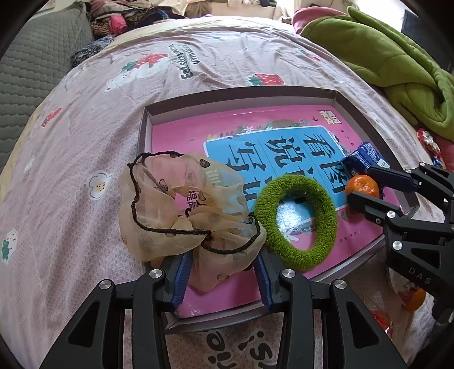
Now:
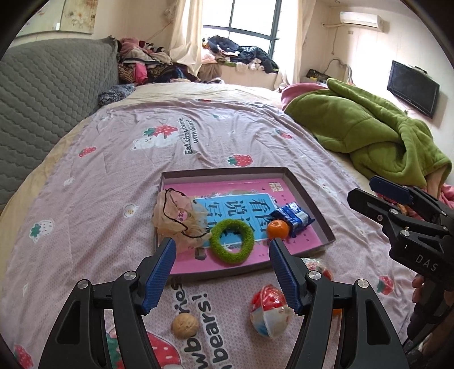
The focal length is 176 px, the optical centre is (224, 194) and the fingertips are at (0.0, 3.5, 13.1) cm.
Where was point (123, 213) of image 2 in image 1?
[87, 193]
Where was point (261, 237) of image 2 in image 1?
[337, 205]
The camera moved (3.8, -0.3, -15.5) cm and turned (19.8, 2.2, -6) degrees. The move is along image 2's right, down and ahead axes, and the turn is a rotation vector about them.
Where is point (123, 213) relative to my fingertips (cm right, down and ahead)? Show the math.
Match in image 1: (87, 193)
Lens distortion: too large to triangulate
Depth by eye ≈ 28.8 cm
Right of the camera ≈ -18.9 cm
Down from the camera ≈ 3.4 cm
From the fingertips = (right, down, depth) - fingertips = (-18.9, 3.4, 28.8) - (0.0, 3.5, 13.1) = (-18.9, -0.1, 15.7) cm
Would the fingertips close on that exact spot? no
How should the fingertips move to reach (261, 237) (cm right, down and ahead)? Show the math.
Match in image 1: (337, 205)
Lens distortion: too large to triangulate
Depth by eye ≈ 29.3 cm
Right of the camera ≈ 6.4 cm
Down from the camera ≈ 7.4 cm
From the fingertips = (right, down, depth) - fingertips = (6.4, 7.4, 29.3) - (0.0, 3.5, 13.1) = (6.4, 3.9, 16.2) cm
Would the fingertips close on that exact spot? no
